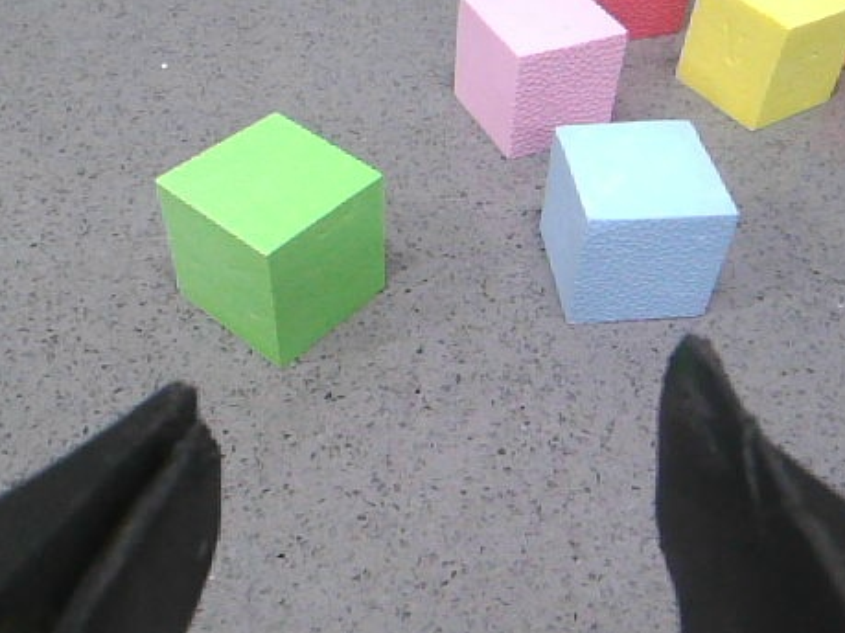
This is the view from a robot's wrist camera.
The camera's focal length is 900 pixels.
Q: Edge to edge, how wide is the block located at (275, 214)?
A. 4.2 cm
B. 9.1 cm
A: B
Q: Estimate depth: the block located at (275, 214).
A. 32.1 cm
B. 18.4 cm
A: A
